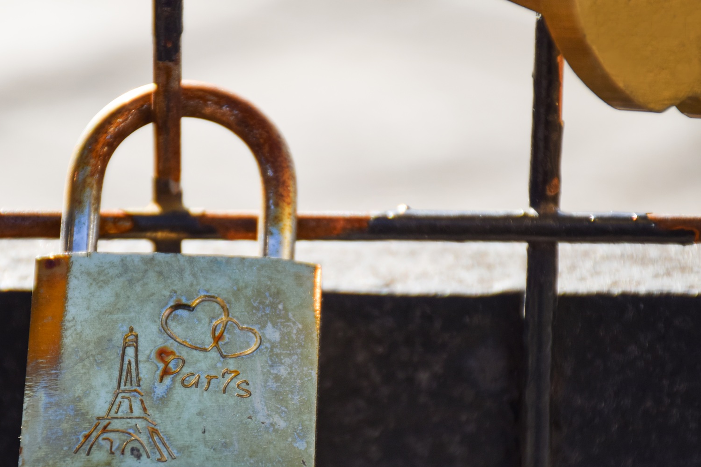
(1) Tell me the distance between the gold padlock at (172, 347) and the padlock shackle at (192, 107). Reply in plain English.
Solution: I'd say 0.037 meters.
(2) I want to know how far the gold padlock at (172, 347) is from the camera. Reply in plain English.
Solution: It's roughly 0.136 meters from the lens.
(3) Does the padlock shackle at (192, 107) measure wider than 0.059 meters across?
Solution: No.
